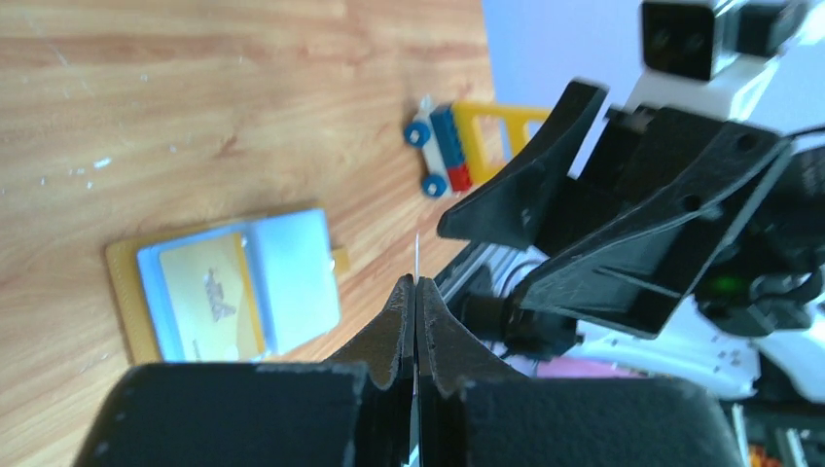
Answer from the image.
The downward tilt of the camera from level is 33 deg.
